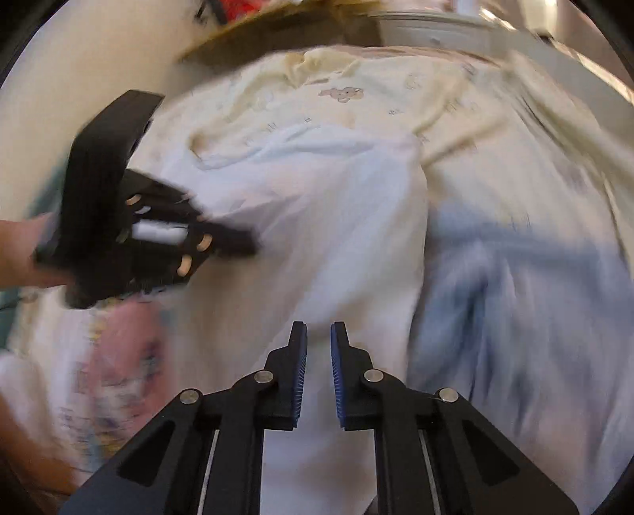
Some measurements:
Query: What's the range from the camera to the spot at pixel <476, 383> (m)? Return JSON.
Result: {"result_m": 0.118}
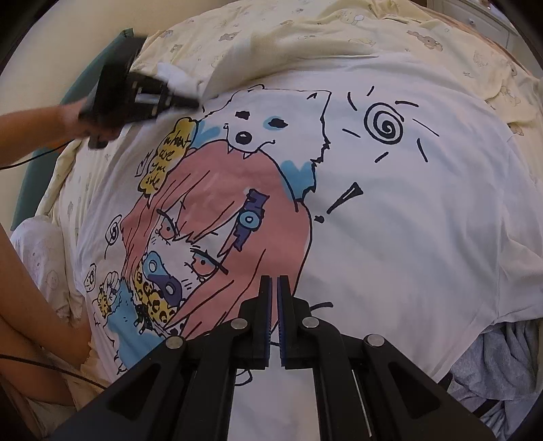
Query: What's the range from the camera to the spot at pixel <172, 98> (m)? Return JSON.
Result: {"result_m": 0.193}
